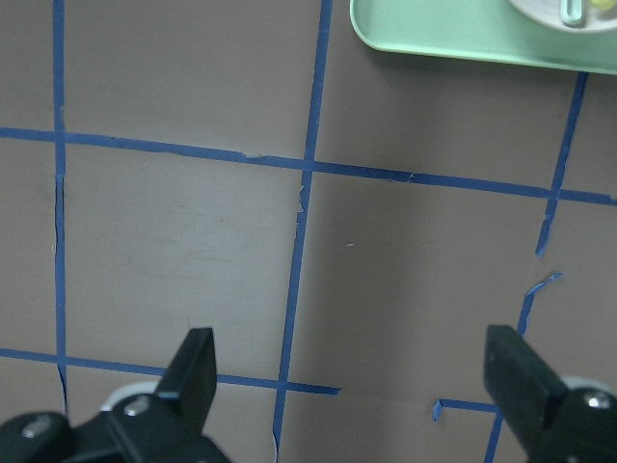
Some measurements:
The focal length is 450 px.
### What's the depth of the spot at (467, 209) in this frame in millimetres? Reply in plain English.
Looks like 439 millimetres.

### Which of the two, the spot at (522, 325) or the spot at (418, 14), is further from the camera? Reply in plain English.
The spot at (522, 325), I'd say.

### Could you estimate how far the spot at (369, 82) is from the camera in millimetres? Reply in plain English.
Approximately 414 millimetres.

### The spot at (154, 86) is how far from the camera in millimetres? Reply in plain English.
Looks like 418 millimetres.

